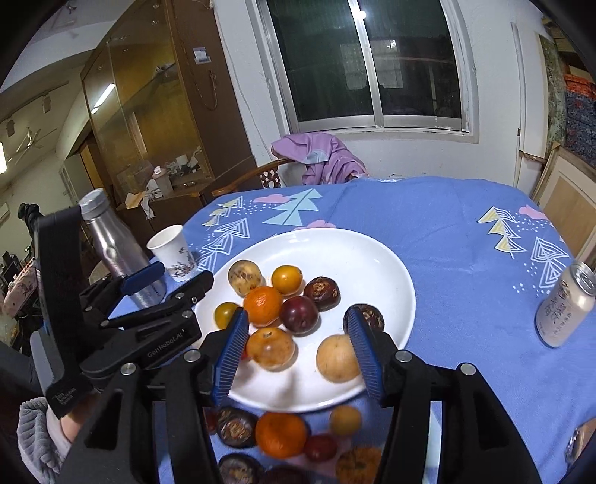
[request] In this picture, how far from the camera is the spot at pixel column 470, row 342 in centimetres? Reply in plain English.
[reply] The spot at pixel column 470, row 342 sits 18.0 centimeters from the camera.
[request] What is the direct line distance between the spot at pixel column 246, row 214 and the spot at pixel column 361, row 216 in centimetres? Reply in plain English.
[reply] The straight-line distance between the spot at pixel column 246, row 214 and the spot at pixel column 361, row 216 is 26.0 centimeters.
[request] For this image, determine the depth of the spot at pixel column 246, row 214. [centimetres] Reply in plain English.
[reply] Relative to the camera, the spot at pixel column 246, row 214 sits at a depth of 51.0 centimeters.
[request] Does the spot at pixel column 316, row 366 fall at a range of less than 9.1 centimeters from the camera? (Y/N)
[reply] N
[request] Can you tell if the spot at pixel column 197, row 73 is more than 160 centimeters away from the camera? (Y/N)
[reply] N
[request] Guess how far the spot at pixel column 361, row 216 is from the lens. [centimetres] Reply in plain English.
[reply] In this image, the depth of the spot at pixel column 361, row 216 is roughly 39.5 centimeters.
[request] Work out how far the spot at pixel column 451, row 84 is from the spot at pixel column 470, row 342. [centimetres] Reply in plain English.
[reply] As the crow flies, the spot at pixel column 451, row 84 to the spot at pixel column 470, row 342 is 137.4 centimeters.
[request] Give the depth of the spot at pixel column 451, row 84 relative to the camera. [centimetres] Reply in plain English.
[reply] The distance from the camera to the spot at pixel column 451, row 84 is 79.5 centimeters.
